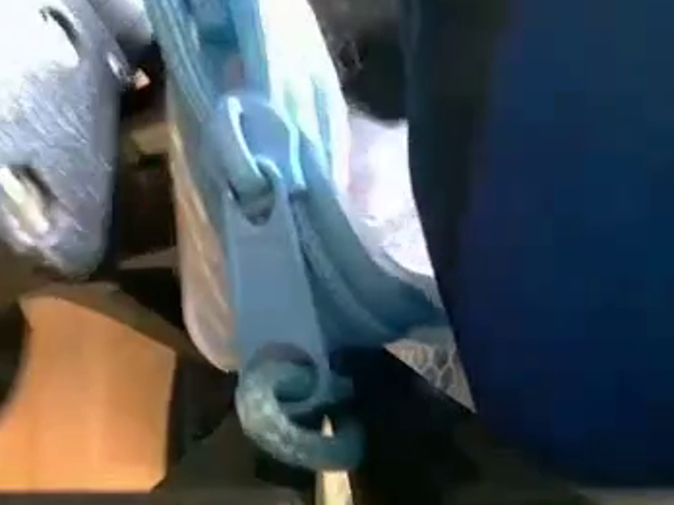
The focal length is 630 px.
Looking at this photo, what's the depth of the surface at column 496, row 451, in inches?

2.6

I want to know how far the surface at column 93, row 397 is from the camera. Answer in inches.

7.5

What distance separates the surface at column 161, row 426 from the camera, in inches?

7.5

